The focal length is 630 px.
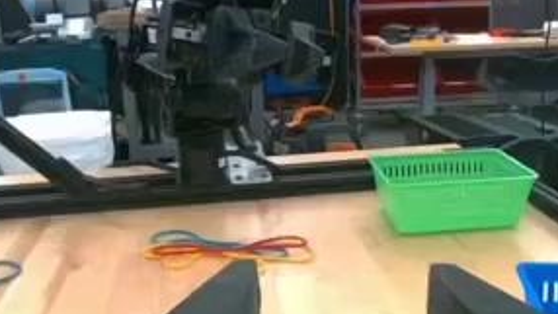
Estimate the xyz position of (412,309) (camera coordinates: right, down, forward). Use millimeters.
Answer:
(105, 119, 490)

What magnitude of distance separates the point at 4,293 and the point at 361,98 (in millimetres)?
3768

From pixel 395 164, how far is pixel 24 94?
2.16m

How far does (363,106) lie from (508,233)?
3.60 m

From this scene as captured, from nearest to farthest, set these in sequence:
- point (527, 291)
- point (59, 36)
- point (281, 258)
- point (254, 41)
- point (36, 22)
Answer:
point (527, 291) < point (254, 41) < point (281, 258) < point (59, 36) < point (36, 22)

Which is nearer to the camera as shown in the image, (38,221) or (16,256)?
(16,256)

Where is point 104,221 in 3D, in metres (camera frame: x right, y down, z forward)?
(-0.195, 0.072, 0.706)

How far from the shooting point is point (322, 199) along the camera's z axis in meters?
0.74

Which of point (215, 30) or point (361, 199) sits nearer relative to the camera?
point (215, 30)

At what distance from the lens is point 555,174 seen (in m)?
2.31

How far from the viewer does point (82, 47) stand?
2.57m

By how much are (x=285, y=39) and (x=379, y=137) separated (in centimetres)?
297.8

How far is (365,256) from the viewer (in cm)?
58.6

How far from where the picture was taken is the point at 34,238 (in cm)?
66.4

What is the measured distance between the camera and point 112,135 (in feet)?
7.77

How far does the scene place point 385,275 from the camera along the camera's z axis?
548mm

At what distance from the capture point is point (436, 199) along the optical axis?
0.62 metres

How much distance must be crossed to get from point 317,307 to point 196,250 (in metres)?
0.16

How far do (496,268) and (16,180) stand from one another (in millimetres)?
600

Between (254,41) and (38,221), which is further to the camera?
(38,221)

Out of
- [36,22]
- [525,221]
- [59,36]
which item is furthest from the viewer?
[36,22]

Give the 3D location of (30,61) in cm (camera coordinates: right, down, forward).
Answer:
(-98.7, -37.8, 252.9)

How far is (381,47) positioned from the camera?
3.60m
